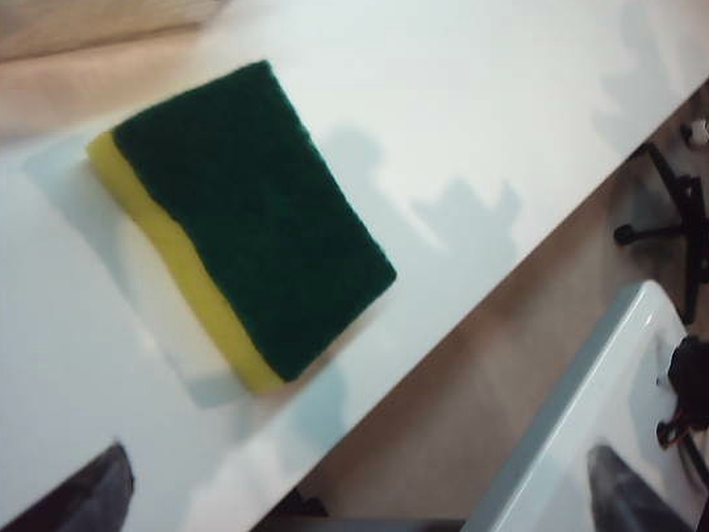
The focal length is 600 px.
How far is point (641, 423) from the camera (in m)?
0.424
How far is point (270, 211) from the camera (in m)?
0.217
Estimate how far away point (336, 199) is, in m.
0.239
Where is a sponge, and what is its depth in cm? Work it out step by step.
Pixel: (217, 170)
Opposite edges: (171, 99), (324, 349)
Size in pixels = √((324 - 171)² + (349 - 99)²) = 293 px
True size ≈ 10.1 cm
Depth = focal length × true size / size in pixels = 600 × 10.1 / 293 = 20.7 cm
